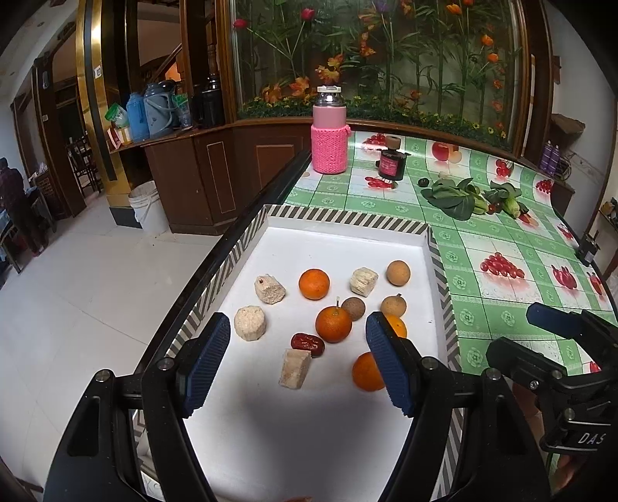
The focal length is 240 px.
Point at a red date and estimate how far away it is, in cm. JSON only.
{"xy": [301, 340], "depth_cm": 18.8}
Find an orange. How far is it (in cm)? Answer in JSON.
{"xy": [365, 373], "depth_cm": 15.4}
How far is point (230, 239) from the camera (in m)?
0.33
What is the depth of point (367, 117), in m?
1.12
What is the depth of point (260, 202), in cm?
38.6
